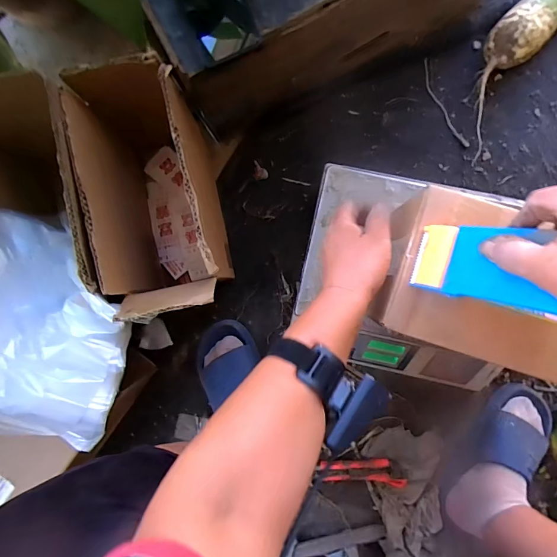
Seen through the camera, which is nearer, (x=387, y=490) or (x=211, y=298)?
(x=211, y=298)

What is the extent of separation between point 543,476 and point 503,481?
0.465ft

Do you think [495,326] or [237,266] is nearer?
[495,326]

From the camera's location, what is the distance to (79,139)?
0.45 meters

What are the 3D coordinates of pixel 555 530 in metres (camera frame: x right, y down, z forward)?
(0.364, 0.331, 0.479)

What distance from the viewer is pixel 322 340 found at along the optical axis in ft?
1.04

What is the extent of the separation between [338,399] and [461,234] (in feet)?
0.59

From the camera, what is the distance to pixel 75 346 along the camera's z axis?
1.465 ft

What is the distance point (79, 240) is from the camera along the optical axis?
1.384ft

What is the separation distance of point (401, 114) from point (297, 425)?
22.70 inches

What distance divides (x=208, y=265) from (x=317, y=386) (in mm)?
204

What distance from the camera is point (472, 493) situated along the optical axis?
574 mm

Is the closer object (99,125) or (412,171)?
(99,125)

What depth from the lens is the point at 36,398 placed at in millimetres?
439

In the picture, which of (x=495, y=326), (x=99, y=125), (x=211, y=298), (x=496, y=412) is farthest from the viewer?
(x=496, y=412)

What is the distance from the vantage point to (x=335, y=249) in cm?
36.5

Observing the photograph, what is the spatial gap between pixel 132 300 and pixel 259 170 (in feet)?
1.05

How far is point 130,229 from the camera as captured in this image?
0.55 meters

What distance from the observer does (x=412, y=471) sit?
633mm

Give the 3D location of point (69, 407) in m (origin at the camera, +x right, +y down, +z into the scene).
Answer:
(-0.256, 0.158, 0.445)

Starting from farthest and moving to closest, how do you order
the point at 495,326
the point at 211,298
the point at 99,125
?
the point at 99,125
the point at 211,298
the point at 495,326

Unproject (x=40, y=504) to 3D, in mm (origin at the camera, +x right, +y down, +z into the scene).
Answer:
(-182, 173, 278)

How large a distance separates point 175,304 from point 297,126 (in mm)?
394
